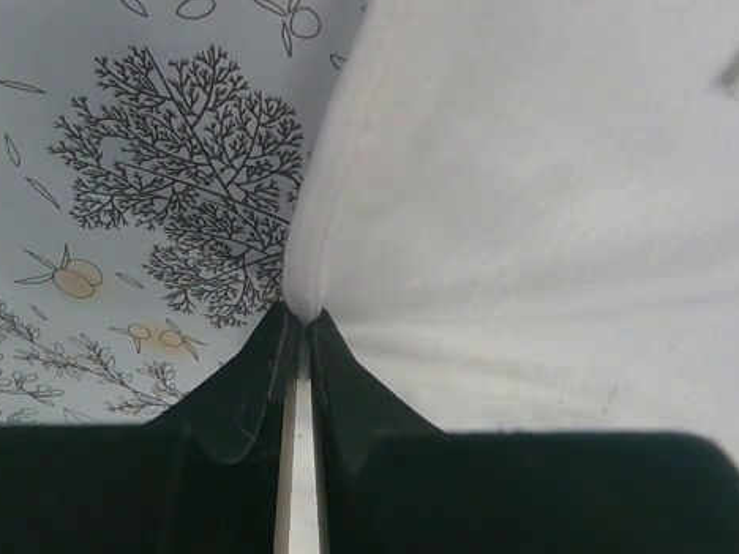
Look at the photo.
How far away does the spot at pixel (466,112) sit from the point where this was shot? Reply in plain English.
Answer: Looks like 4.7 in.
Tell me the depth offset from the spot at pixel (719,73) to the spot at pixel (139,256). Reply in plain English.
Answer: I'd say 1.3 in.
Depth to the spot at pixel (627,535), please. Reply in plain English.
Answer: Maybe 1.2 in.
Is the spot at pixel (706,324) farther from the camera than the spot at pixel (27,30), or is it the other way around? Reply in plain English.
Answer: I'd go with the spot at pixel (706,324).
How far are the spot at pixel (722,338) and the spot at pixel (139,256) from each other? Reply in plain English.
Answer: That's roughly 5.7 in.
Give the depth of the spot at pixel (722,338) relative to the camera. Reply in plain English.
Answer: About 6.4 in.
